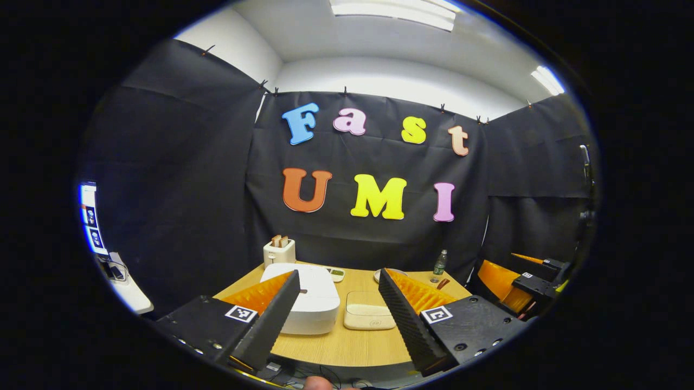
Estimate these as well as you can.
- depth to the spot at pixel (x=239, y=144): 87 cm
- depth to the spot at pixel (x=201, y=205): 66 cm
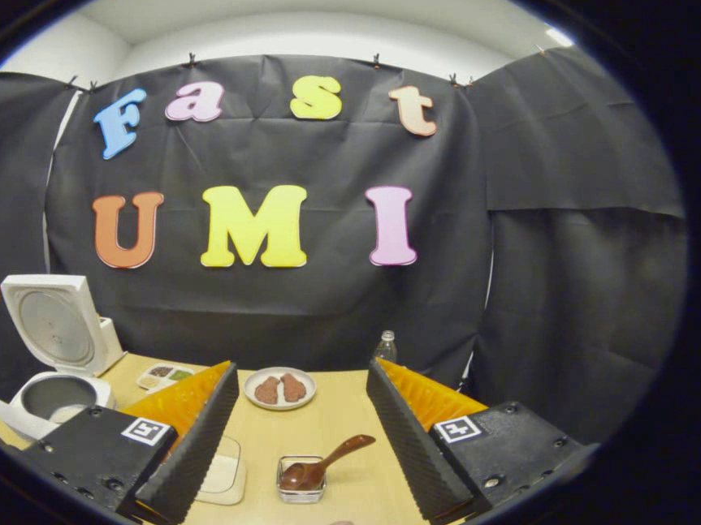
- depth to the spot at pixel (x=416, y=111): 93 cm
- depth to the spot at pixel (x=286, y=135): 82 cm
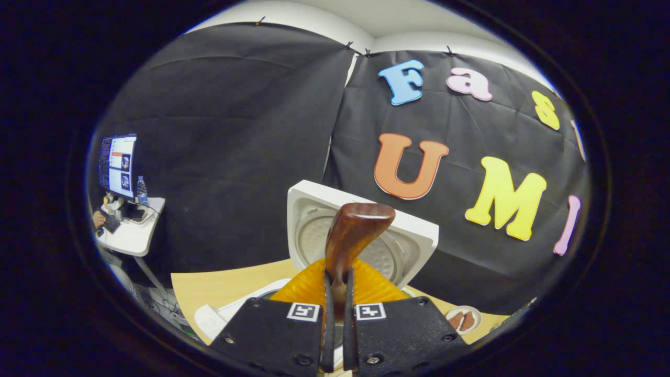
- depth to the spot at pixel (x=445, y=247): 54 cm
- depth to the spot at pixel (x=280, y=137): 80 cm
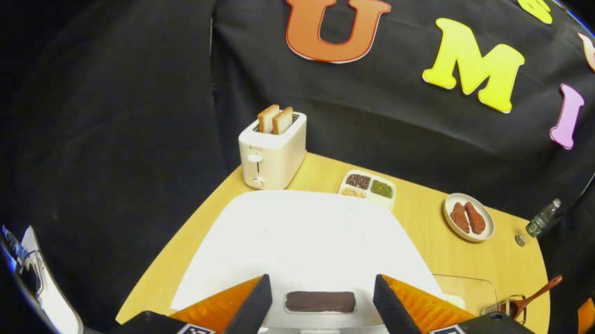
- depth to the toaster seen at (x=271, y=149): 46 cm
- depth to the compartment dish seen at (x=367, y=187): 58 cm
